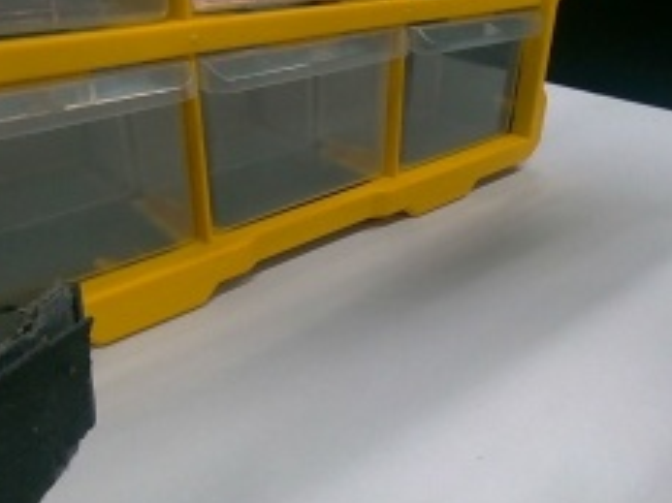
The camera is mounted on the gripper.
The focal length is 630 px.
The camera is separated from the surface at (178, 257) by 27.9 cm.
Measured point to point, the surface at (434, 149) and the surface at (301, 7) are 13.6 cm apart.
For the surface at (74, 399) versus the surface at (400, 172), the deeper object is the surface at (400, 172).
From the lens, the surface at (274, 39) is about 26.7 cm away.
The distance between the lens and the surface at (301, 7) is 27.6 cm.
